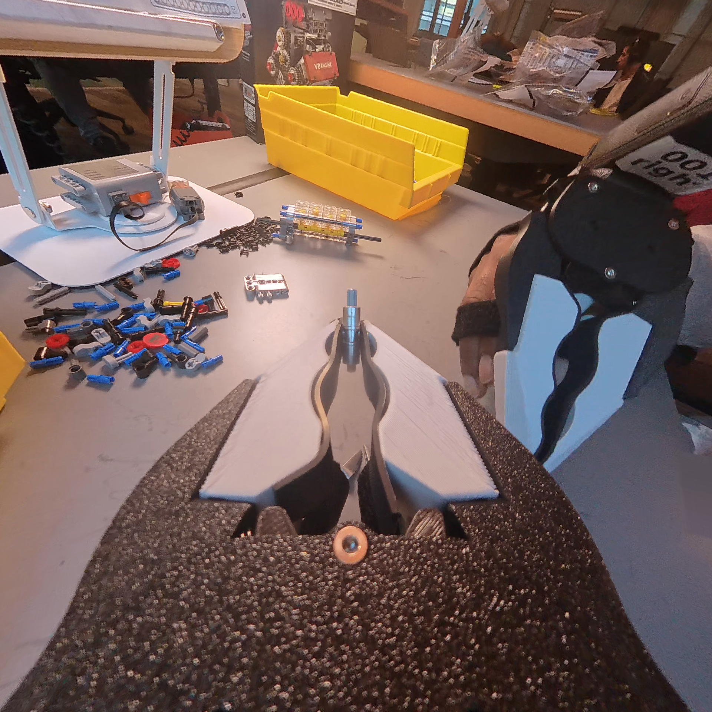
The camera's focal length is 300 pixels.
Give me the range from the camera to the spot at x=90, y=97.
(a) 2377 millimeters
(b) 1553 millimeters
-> (a) 2377 millimeters
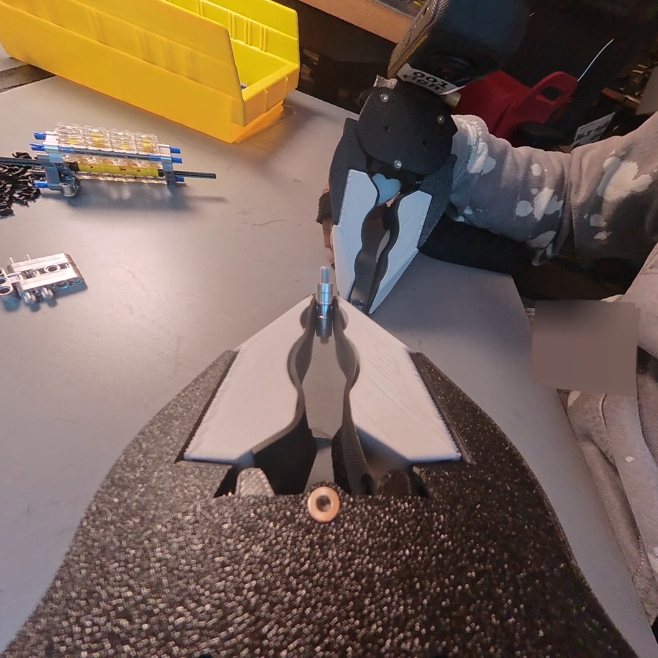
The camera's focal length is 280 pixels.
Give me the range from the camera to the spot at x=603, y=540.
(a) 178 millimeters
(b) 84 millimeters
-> (a) 178 millimeters
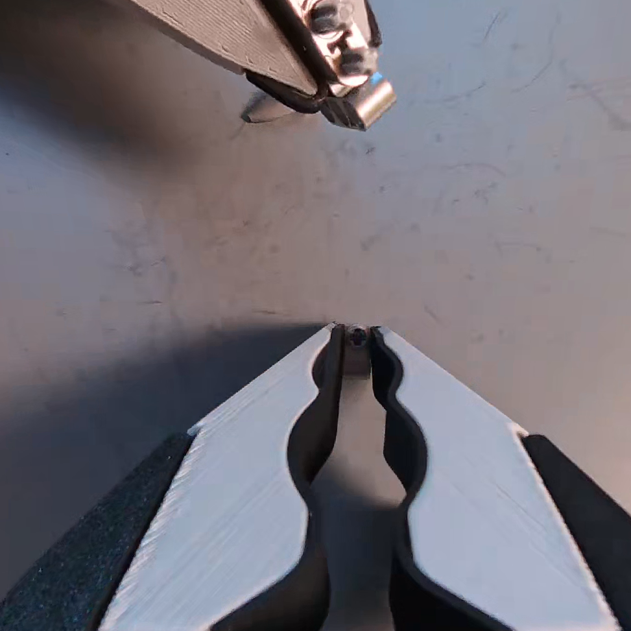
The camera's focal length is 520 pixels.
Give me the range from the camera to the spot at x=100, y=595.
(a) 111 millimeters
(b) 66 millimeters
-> (b) 66 millimeters
